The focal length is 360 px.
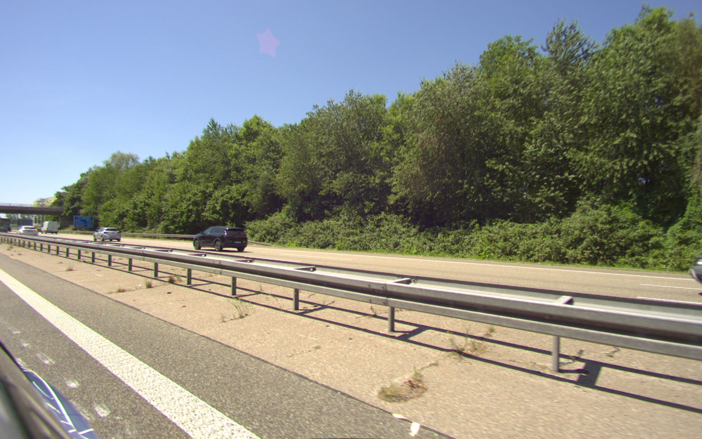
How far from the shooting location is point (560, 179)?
82.3 feet

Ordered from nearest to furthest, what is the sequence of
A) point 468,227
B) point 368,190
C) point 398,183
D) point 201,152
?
point 468,227
point 398,183
point 368,190
point 201,152

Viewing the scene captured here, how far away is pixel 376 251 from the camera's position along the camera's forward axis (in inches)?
1161

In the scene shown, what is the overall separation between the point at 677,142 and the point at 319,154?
31353 mm

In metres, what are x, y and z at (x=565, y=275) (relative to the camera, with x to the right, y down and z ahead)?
(8.51, 2.14, 14.12)

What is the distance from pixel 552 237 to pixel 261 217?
1372 inches

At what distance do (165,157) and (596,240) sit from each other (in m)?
75.7

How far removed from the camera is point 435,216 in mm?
32667

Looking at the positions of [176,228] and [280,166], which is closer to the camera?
[280,166]

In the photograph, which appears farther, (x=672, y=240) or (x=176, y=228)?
(x=176, y=228)

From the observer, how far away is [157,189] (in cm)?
6929

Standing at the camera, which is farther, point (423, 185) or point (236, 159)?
point (236, 159)

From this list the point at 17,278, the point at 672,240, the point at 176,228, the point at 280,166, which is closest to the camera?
the point at 17,278

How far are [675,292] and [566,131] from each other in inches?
721

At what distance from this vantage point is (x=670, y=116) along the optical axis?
2182 centimetres

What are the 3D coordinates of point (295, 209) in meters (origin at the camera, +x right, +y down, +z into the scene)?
(-5.85, -1.04, 42.96)

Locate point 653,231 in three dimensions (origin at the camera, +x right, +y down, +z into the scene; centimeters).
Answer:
(1752, 70, 2073)

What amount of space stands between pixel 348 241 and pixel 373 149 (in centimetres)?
945

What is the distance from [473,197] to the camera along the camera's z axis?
29.4 m

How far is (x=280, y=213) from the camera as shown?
48080mm

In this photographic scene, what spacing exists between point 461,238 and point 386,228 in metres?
7.55

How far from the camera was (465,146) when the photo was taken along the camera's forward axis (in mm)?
29889

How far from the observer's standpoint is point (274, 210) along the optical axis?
47.7 m
